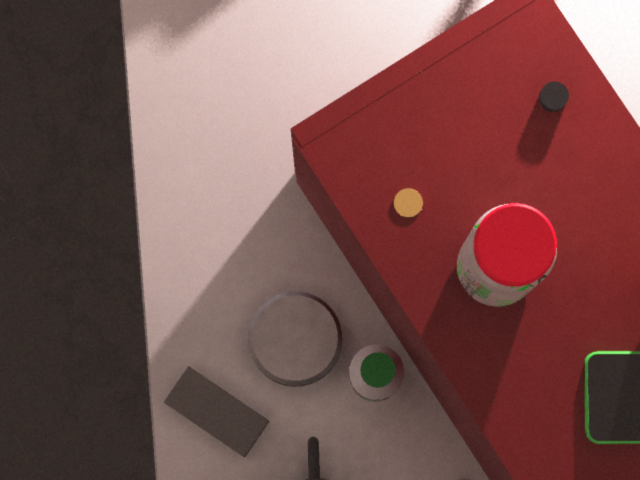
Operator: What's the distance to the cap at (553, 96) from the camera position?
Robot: 1.39m.
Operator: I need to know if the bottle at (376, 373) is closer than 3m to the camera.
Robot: Yes.
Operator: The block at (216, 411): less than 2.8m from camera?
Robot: Yes.
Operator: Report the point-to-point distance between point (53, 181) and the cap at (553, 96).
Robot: 1.06m.
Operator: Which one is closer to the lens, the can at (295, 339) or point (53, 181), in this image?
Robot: The can at (295, 339).
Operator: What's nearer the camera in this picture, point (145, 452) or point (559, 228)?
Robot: Point (559, 228).
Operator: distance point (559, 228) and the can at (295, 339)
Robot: 0.29m.
